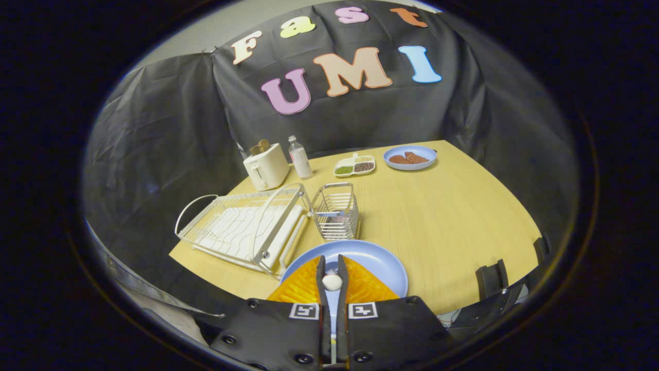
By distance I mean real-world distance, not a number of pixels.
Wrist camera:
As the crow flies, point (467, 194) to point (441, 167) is 18.6 centimetres.
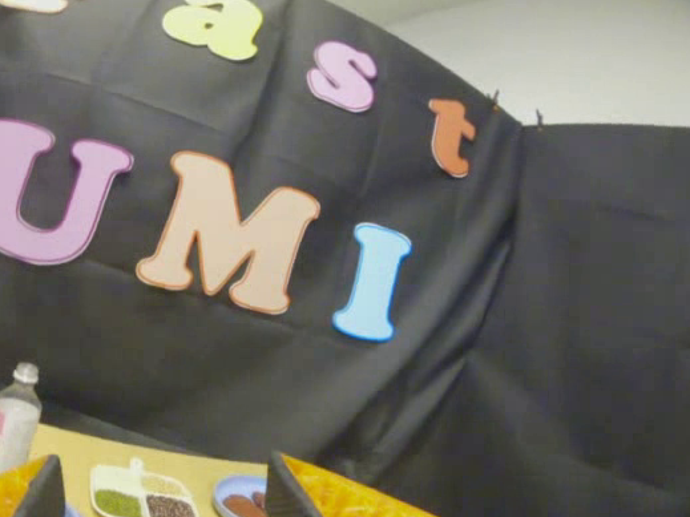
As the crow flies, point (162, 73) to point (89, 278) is 57.3 centimetres.
